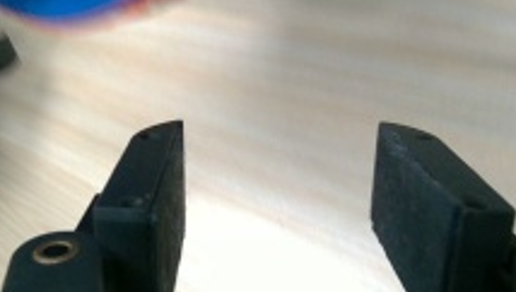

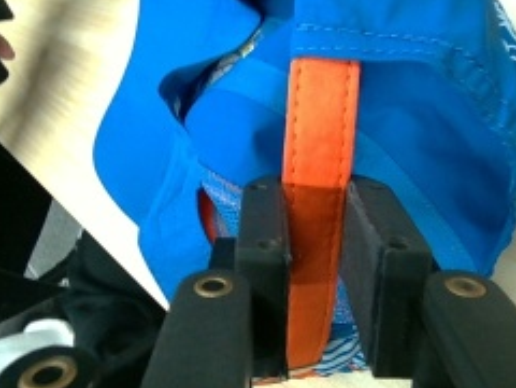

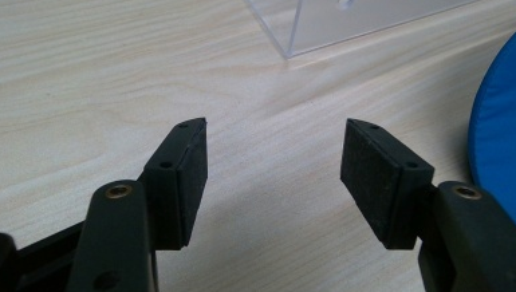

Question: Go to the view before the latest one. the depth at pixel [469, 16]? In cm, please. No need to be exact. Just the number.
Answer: 10

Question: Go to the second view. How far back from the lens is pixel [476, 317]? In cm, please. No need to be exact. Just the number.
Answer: 6

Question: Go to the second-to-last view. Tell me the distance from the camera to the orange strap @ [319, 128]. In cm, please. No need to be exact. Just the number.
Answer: 11

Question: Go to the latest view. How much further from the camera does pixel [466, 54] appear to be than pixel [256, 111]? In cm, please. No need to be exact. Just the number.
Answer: 4

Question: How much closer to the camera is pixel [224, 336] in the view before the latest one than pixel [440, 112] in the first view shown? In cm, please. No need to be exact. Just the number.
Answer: 14

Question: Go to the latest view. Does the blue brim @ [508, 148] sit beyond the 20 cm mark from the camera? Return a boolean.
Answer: False

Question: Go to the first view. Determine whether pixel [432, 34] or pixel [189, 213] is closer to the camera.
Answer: pixel [432, 34]

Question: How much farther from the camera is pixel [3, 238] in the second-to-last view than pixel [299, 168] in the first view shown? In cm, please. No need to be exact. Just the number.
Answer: 98

